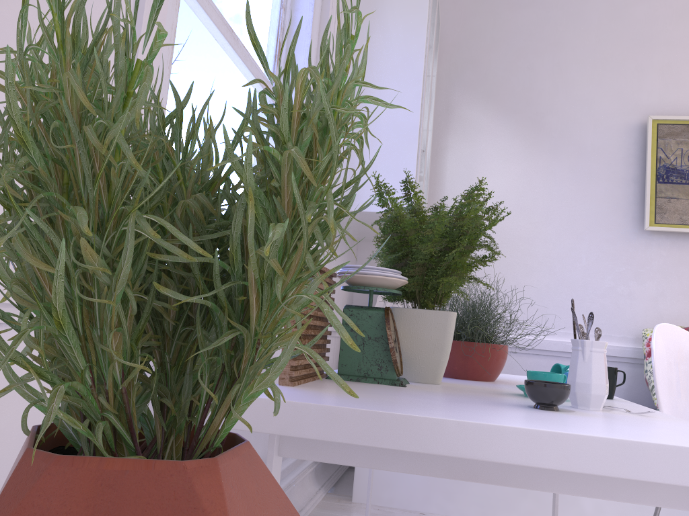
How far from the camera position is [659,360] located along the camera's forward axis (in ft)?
6.04

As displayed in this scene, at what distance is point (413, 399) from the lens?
1028mm

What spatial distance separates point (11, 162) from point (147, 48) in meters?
0.97

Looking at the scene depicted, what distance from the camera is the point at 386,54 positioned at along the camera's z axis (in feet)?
8.55

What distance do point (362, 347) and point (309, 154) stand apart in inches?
42.0

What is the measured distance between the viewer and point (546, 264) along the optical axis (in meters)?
3.28

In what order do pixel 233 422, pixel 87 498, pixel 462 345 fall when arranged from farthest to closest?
pixel 462 345 > pixel 233 422 > pixel 87 498

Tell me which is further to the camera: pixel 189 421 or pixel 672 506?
pixel 672 506

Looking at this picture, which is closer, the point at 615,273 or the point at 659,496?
the point at 659,496

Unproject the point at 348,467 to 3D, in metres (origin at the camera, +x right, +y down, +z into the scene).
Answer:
(0.02, 1.17, 3.32)

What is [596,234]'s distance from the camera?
3251mm

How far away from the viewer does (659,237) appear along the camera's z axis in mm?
3190

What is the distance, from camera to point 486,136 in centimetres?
343

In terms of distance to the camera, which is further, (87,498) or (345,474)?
(345,474)

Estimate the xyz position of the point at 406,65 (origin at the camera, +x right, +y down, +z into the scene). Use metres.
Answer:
(0.27, -0.83, 2.58)

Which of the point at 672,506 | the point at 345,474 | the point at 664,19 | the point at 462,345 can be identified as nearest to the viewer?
the point at 672,506

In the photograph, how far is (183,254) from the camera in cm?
22

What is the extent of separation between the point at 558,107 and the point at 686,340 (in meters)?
1.82

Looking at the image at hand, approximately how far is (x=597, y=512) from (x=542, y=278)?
1265mm

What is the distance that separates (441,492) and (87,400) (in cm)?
252

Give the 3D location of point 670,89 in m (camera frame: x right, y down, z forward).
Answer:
(1.79, -0.93, 3.28)

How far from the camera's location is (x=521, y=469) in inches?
34.5

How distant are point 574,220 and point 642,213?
1.14 feet
